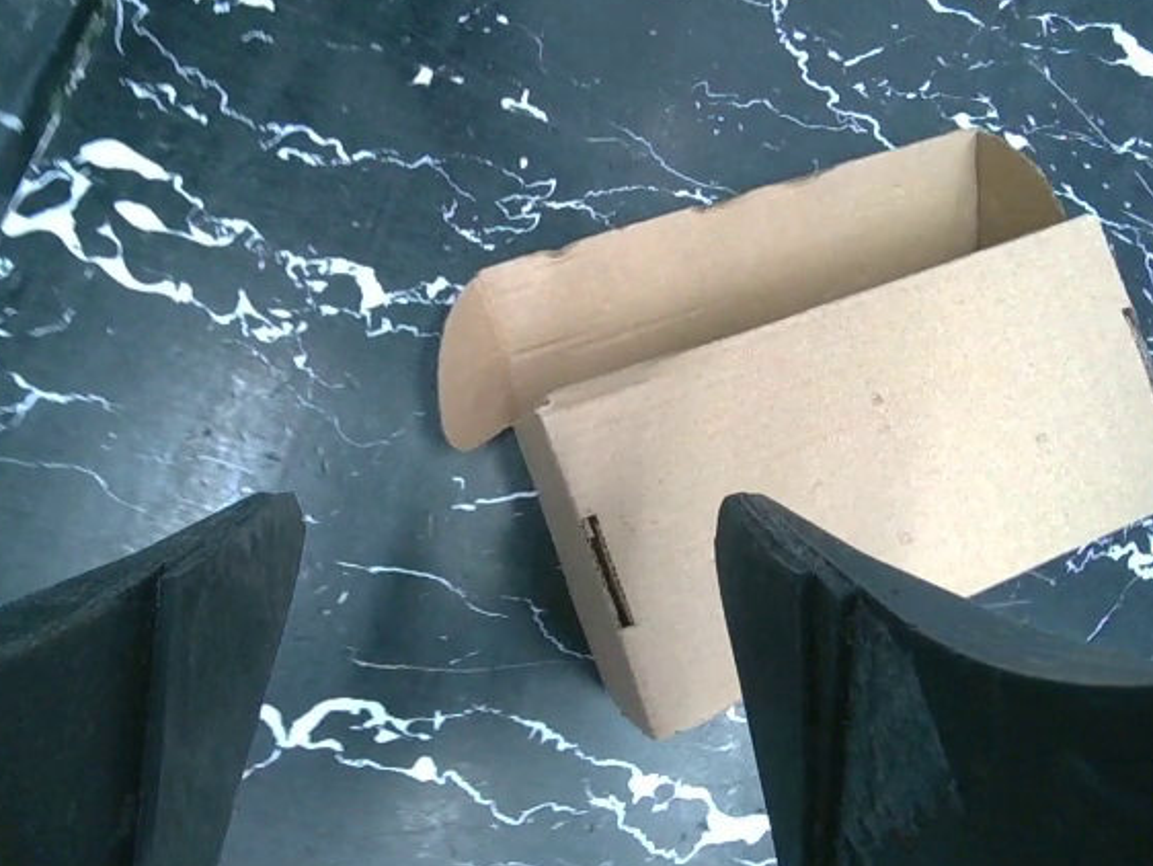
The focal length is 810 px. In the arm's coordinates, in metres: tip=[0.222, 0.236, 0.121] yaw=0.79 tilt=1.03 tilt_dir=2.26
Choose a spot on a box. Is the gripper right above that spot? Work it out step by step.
Box: at (883, 343)
Going straight down, the gripper lands at: (456, 524)
Gap right in the image ≈ 0.112 m
Gap up in the image ≈ 0.048 m
Image right, in the arm's axes = (cos(yaw), sin(yaw)) = (cos(0.79), sin(0.79)) = (0.704, 0.710)
Image up, in the arm's axes = (-sin(yaw), cos(yaw)) = (-0.710, 0.704)
Move = gap right * image right + gap up * image up = 0.112 * (0.704, 0.710) + 0.048 * (-0.710, 0.704) = (0.045, 0.113) m
Goal = tip + move = (0.222, 0.236) + (0.045, 0.113) = (0.267, 0.349) m
Distance to move = sqrt(0.045^2 + 0.113^2) = 0.122 m
Lined up (within 0.02 m)? 0.122 >= 0.02, so no
